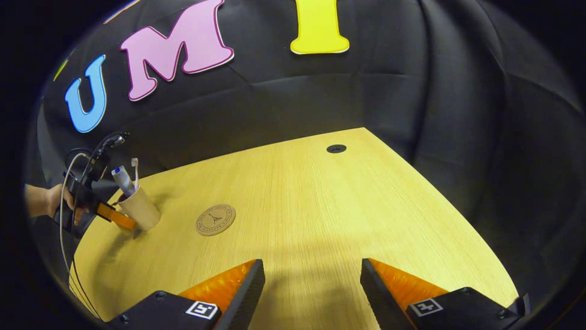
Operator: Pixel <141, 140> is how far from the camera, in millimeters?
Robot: 541
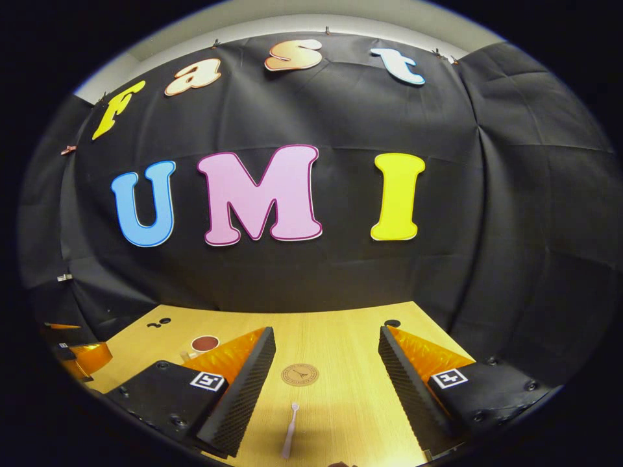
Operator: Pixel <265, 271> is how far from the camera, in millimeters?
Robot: 645
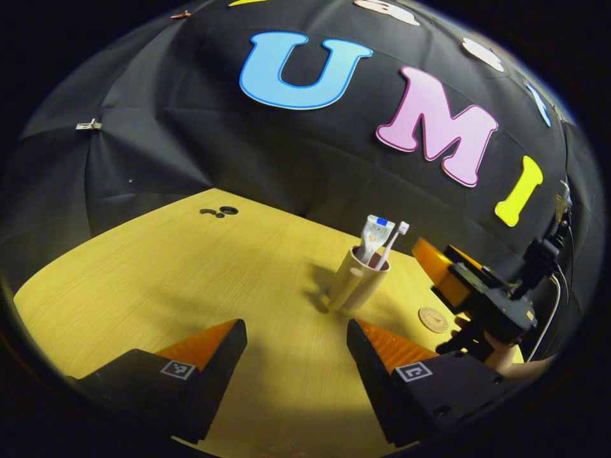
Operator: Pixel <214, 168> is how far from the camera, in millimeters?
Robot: 561
